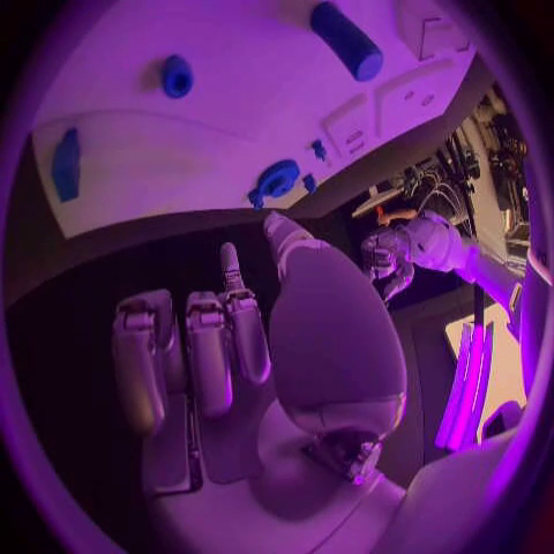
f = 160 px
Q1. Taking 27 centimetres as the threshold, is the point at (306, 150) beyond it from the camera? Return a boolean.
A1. false

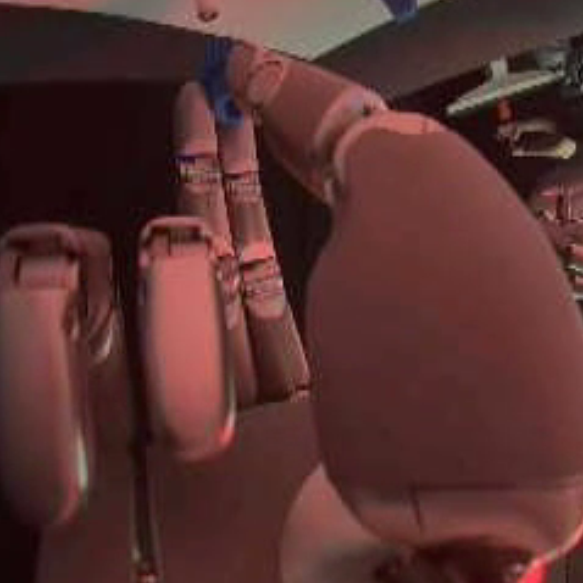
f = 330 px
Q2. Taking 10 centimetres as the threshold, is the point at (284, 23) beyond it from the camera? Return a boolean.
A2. true

